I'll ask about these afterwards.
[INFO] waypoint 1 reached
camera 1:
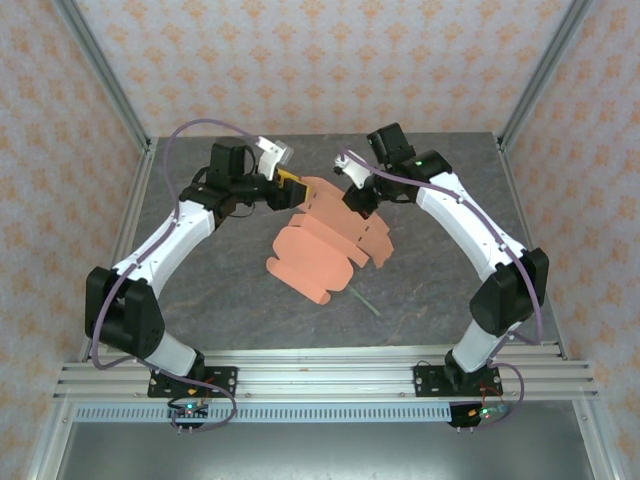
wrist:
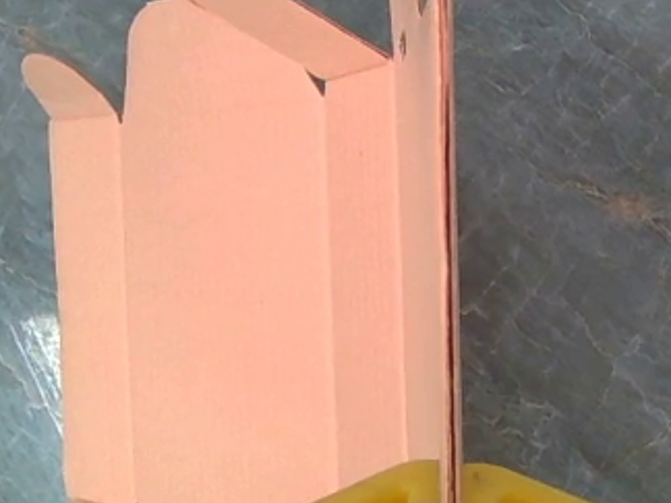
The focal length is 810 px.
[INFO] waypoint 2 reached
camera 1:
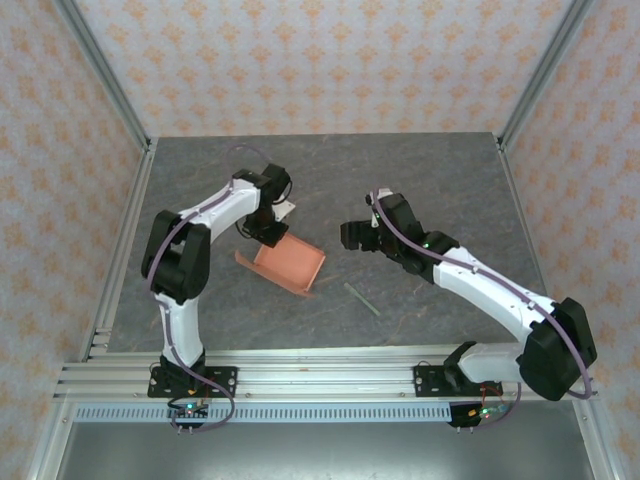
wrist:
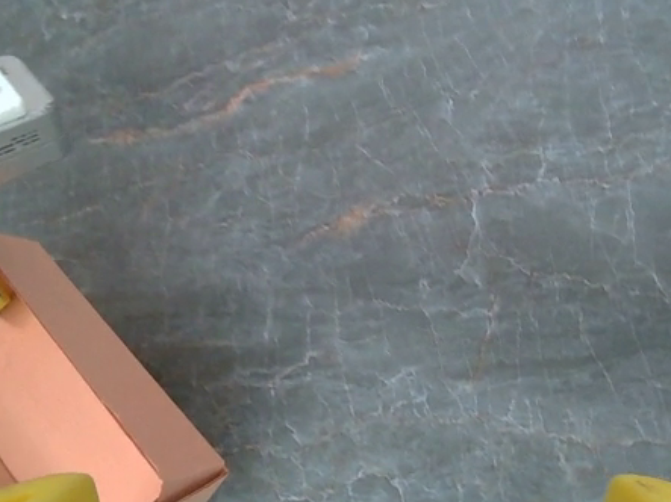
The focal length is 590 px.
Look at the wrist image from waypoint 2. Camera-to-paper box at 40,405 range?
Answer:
27.4 cm.
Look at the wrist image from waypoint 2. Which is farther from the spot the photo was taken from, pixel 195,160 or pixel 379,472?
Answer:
Pixel 195,160.
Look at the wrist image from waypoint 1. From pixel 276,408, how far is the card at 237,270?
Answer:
4.6 cm.
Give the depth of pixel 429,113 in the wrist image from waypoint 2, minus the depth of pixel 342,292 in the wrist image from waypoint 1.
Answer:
6.4 cm.
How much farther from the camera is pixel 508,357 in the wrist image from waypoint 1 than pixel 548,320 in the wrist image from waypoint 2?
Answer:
5.2 cm.
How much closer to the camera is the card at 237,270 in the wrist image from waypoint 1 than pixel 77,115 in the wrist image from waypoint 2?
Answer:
12.2 cm.
